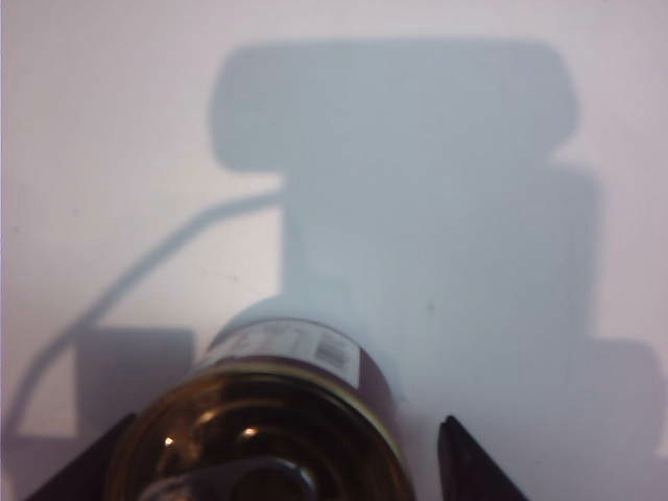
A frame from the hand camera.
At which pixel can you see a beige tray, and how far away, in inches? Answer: I don't see the beige tray anywhere in the frame.
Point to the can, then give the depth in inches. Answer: (283, 360), 3 inches
